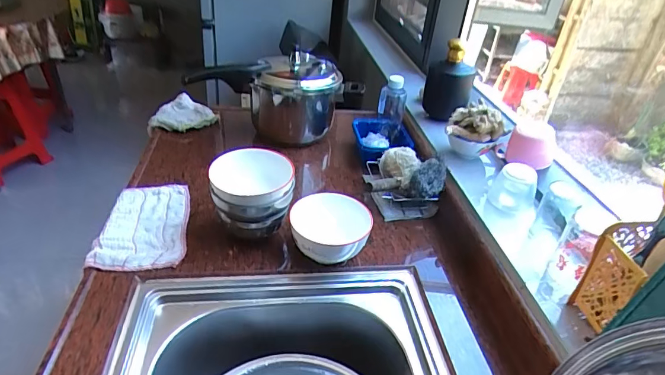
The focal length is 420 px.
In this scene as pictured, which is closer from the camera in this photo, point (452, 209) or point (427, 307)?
point (427, 307)

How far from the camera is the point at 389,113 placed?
3.181 feet

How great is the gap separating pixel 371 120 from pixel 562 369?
27.61 inches

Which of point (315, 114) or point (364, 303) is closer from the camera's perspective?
point (364, 303)

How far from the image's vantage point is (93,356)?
1.690 ft

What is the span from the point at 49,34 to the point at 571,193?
2210mm

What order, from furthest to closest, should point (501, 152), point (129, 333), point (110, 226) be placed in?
point (501, 152), point (110, 226), point (129, 333)

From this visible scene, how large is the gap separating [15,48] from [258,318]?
6.004 feet

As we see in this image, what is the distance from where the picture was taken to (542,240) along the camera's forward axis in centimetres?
64.3

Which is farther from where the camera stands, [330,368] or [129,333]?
[330,368]

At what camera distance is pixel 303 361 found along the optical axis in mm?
666

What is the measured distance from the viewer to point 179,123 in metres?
0.991

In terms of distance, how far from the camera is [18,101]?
2158mm

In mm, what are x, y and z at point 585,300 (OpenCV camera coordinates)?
(306, 137, 505)

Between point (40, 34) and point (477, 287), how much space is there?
2.079 meters

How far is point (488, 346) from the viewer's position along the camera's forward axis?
56.3 cm

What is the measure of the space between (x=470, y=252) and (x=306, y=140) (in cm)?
48.9

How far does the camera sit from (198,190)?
807 mm

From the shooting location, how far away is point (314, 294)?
651 mm

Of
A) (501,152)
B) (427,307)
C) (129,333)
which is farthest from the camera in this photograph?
(501,152)

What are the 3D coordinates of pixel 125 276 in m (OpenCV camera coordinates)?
(-0.307, 0.133, 0.620)

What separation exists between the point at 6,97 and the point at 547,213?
8.320 ft

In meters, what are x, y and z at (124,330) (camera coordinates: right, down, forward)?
(-0.278, 0.192, 0.559)
